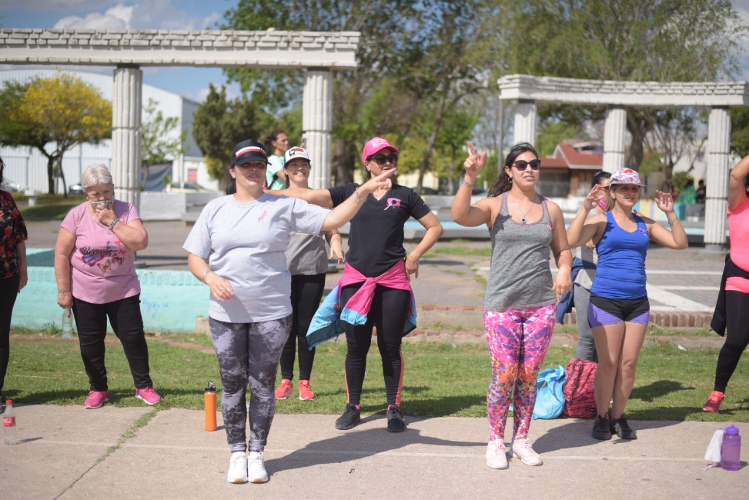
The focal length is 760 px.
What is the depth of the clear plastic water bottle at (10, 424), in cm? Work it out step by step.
Edge pixels: (8, 399), (11, 444)
Physical size ≈ 29.8 cm
Size in the image = √((11 - 8)² + (444 - 399)²) = 45 px
Distance from the camera = focal length · physical size / size in the image = 760 · 29.8 / 45 = 503.3 cm
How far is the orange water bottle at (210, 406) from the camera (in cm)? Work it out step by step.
Edge pixels: (210, 381), (210, 431)
Physical size ≈ 35.2 cm
Size in the image = 431 - 381 = 50 px
Distance from the camera = focal length · physical size / size in the image = 760 · 35.2 / 50 = 535.0 cm
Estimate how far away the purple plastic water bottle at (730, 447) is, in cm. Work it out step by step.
Edge pixels: (732, 424), (729, 470)
Physical size ≈ 28.0 cm
Size in the image = √((732 - 729)² + (470 - 424)²) = 46 px
Distance from the camera = focal length · physical size / size in the image = 760 · 28.0 / 46 = 462.6 cm
